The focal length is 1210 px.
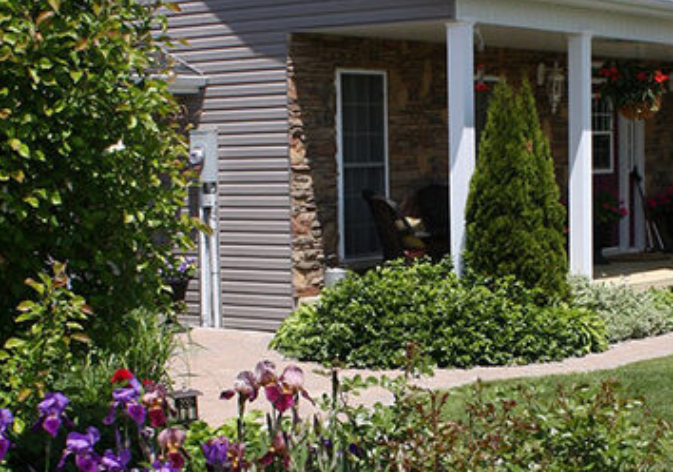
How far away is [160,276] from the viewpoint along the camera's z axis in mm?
5334

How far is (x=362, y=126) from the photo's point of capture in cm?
1316

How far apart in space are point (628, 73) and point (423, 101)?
279 centimetres

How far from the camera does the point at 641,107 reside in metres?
14.9

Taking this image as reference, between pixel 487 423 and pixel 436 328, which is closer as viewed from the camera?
pixel 487 423

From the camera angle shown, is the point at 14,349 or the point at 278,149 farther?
the point at 278,149

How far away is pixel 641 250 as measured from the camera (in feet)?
58.8

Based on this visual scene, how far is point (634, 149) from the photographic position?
58.8 ft

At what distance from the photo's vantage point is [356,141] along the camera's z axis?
13.1m

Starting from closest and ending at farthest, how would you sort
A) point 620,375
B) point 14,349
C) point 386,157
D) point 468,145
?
point 14,349
point 620,375
point 468,145
point 386,157

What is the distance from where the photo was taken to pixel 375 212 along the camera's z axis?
1253 cm

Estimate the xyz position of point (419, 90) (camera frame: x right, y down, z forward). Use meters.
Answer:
(0.95, -1.67, 13.89)

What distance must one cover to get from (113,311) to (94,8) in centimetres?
124

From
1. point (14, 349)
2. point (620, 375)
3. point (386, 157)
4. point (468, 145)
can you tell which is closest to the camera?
point (14, 349)

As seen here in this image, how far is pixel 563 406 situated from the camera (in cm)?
465

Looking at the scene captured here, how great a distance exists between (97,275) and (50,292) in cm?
68

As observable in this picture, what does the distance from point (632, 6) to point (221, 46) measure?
4.37 m

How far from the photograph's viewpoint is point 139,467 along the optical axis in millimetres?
4800

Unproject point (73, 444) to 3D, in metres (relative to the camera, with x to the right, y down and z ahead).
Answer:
(-0.78, 0.62, 3.76)

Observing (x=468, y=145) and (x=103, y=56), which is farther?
(x=468, y=145)

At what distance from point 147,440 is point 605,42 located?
39.9 ft

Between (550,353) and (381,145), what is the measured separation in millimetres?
3829

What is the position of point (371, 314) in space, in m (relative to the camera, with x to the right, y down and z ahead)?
(0.31, 0.69, 10.65)
